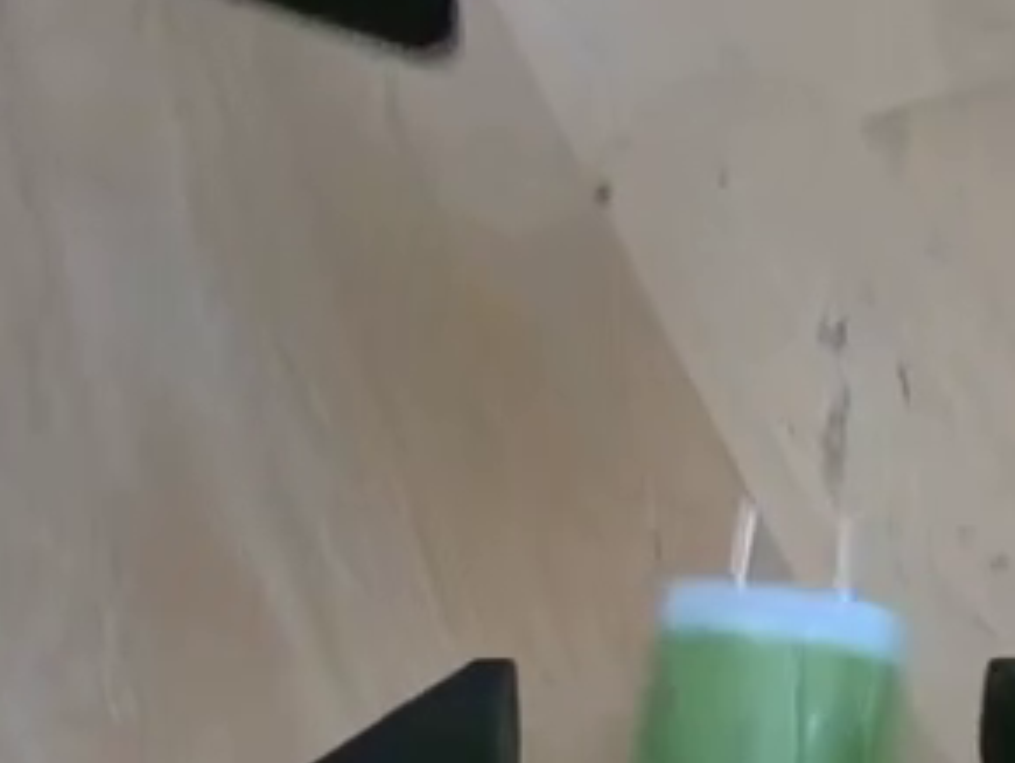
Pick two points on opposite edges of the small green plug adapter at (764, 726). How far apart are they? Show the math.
True size ≈ 2.8 cm
Endpoints: (641, 710), (898, 745)
Apparent size = √((898 - 641)² + (745 - 710)²) = 259 px
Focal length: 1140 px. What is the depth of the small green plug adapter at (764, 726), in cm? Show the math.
Depth = focal length · true size / apparent size = 1140 · 2.8 / 259 = 12.3 cm
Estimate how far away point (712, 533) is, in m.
0.164
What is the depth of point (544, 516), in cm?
16.9
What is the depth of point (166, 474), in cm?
18.3
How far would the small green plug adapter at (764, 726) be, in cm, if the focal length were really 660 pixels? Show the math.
Depth = focal length · true size / apparent size = 660 · 2.8 / 259 = 7.1 cm
